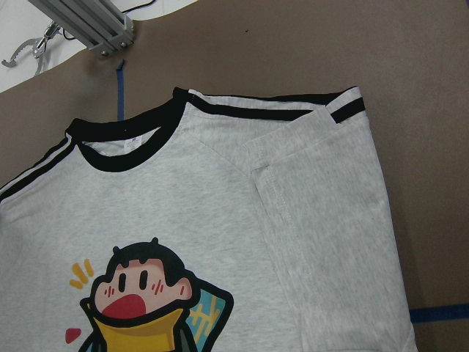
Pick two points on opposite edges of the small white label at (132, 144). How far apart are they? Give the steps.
True size ≈ 2.5 cm
Edge pixels: (123, 147), (142, 141)
Apparent size = √((142 − 123)² + (147 − 141)²) = 20 px
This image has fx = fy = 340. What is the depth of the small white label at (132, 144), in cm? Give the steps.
Depth = focal length × true size / apparent size = 340 × 2.5 / 20 = 42.5 cm
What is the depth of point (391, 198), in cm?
29.1
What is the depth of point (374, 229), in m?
0.28
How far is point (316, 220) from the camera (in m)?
0.31
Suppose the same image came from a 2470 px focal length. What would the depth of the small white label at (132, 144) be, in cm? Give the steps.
Depth = focal length × true size / apparent size = 2470 × 2.5 / 20 = 308.8 cm
